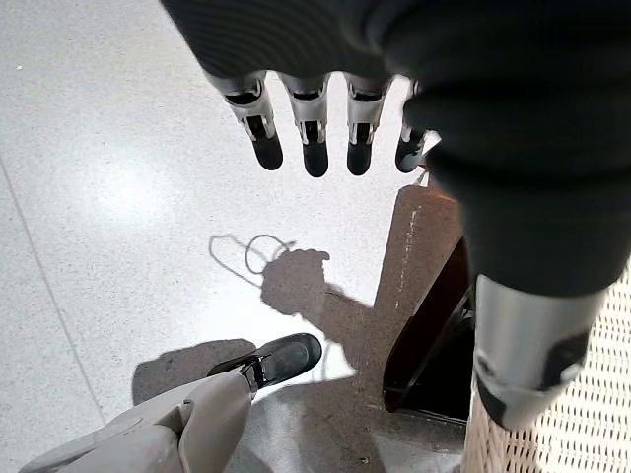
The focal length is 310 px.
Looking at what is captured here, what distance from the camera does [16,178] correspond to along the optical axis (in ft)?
1.705

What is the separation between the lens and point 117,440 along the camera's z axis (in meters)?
0.222

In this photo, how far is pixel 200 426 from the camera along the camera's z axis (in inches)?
9.97

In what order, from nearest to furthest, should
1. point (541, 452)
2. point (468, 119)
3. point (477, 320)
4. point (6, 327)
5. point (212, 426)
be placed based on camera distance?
point (468, 119) < point (477, 320) < point (541, 452) < point (212, 426) < point (6, 327)

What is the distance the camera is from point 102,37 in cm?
59.5

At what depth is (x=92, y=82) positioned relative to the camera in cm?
57.4

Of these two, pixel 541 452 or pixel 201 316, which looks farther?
pixel 201 316

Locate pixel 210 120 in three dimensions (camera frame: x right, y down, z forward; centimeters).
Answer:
(-21.6, -25.9, 59.9)

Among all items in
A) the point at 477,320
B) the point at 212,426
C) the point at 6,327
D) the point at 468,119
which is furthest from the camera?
the point at 6,327

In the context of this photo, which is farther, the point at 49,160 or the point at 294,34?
the point at 49,160

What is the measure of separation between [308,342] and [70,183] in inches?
19.40

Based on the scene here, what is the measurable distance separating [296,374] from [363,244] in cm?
26.8

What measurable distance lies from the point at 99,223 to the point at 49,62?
0.332 meters

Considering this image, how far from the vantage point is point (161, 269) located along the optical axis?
52.9cm

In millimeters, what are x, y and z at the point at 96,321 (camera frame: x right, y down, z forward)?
(-362, 108, 496)

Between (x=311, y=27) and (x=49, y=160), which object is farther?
(x=49, y=160)

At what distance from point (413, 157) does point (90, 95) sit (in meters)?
0.667

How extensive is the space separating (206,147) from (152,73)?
0.603 ft

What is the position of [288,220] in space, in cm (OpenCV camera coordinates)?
(-6.5, -6.5, 58.7)

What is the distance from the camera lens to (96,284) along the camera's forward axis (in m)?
0.507

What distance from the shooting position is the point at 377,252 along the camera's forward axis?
60.5cm

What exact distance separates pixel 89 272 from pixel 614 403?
678mm

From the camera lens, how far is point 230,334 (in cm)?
53.0
